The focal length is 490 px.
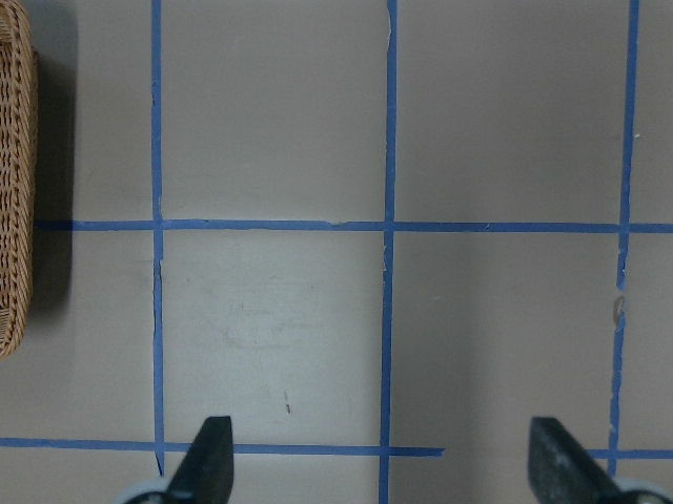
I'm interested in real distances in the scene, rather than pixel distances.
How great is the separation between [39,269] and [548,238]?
0.531 meters

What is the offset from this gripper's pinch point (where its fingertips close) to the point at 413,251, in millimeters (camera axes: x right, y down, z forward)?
(65, -60, 343)

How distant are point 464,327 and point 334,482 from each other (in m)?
0.215

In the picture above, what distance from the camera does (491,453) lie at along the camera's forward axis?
514 mm

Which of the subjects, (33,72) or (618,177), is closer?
(33,72)

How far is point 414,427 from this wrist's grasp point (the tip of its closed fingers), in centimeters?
38.1

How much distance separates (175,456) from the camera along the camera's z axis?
0.520 metres

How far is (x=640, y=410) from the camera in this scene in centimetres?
51.0

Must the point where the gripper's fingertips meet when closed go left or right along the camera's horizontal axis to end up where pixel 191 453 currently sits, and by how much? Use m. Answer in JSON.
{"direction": "left", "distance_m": 0.050}

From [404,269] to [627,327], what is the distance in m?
0.239

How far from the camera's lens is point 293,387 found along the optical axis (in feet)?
1.685

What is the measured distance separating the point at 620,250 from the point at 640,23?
22.9cm

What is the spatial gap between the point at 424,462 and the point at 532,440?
0.410 meters

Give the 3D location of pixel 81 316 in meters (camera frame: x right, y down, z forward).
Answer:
(-0.271, 0.066, 0.513)

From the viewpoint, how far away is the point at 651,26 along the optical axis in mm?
487

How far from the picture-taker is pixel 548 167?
497 mm

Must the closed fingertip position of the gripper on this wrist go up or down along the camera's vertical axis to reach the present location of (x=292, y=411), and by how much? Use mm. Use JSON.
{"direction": "down", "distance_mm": 109}

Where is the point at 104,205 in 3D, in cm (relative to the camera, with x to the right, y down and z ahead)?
(-24.4, -5.1, 50.6)

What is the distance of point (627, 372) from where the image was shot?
0.508 meters

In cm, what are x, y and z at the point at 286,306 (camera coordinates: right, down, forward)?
(-5.5, 5.4, 50.9)

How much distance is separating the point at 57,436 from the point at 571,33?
68.0cm

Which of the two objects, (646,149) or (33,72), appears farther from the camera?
(646,149)

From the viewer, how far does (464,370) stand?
51.0 cm

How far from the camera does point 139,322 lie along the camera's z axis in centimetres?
51.2
